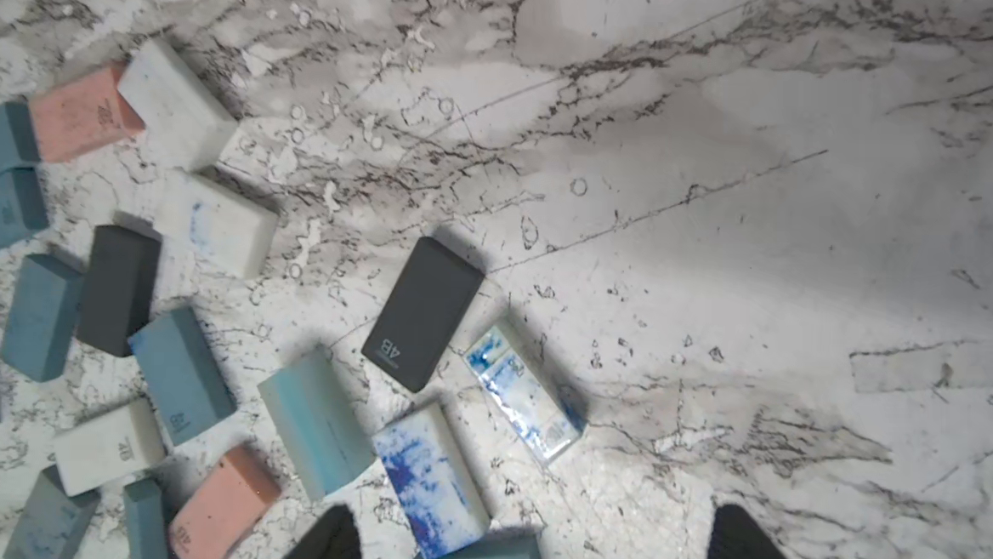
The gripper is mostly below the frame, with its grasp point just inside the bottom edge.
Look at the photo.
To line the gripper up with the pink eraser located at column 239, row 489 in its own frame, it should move 4 inches to the left and 4 inches down.
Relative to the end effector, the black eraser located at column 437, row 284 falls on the left.
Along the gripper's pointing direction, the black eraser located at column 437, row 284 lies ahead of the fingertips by 4 inches.
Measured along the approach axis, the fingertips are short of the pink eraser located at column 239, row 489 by 3 inches.
